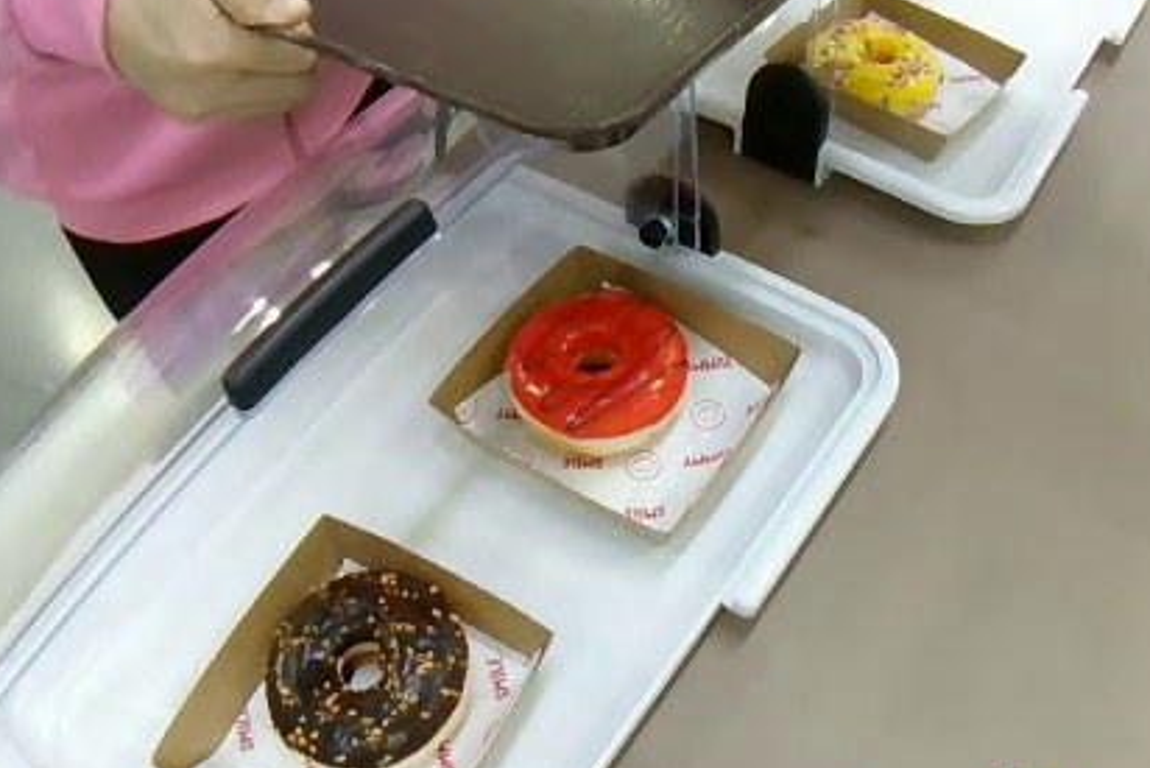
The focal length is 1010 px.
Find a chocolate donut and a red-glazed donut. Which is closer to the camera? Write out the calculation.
Chocolate donut: at (369, 657), depth ≈ 41.8 cm
Red-glazed donut: at (598, 364), depth ≈ 50.3 cm
Depths: 41.8 < 50.3
Answer: chocolate donut
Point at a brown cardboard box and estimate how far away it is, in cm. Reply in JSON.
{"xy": [227, 685], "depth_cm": 41.6}
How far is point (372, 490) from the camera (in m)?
0.491
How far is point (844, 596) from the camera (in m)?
0.475
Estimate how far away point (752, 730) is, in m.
0.441
